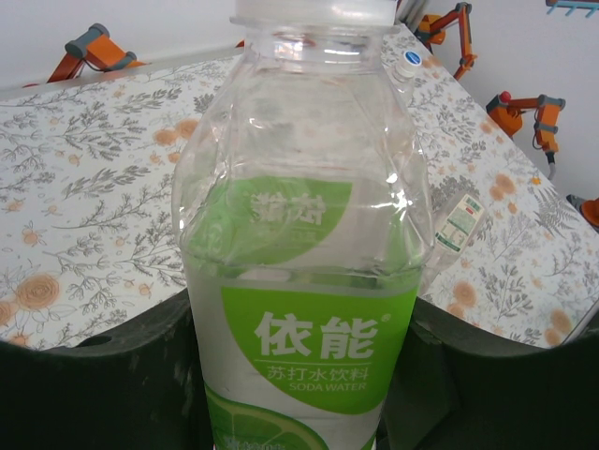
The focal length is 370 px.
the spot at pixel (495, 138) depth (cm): 76.8
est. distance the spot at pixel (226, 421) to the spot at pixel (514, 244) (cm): 67.7
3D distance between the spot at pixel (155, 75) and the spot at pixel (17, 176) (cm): 25.5
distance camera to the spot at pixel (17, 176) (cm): 44.5
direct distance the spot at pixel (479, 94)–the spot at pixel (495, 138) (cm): 16.8
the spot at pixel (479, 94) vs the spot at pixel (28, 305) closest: spot at pixel (28, 305)
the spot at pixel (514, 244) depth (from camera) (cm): 63.9
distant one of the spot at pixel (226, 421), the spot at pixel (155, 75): spot at pixel (155, 75)
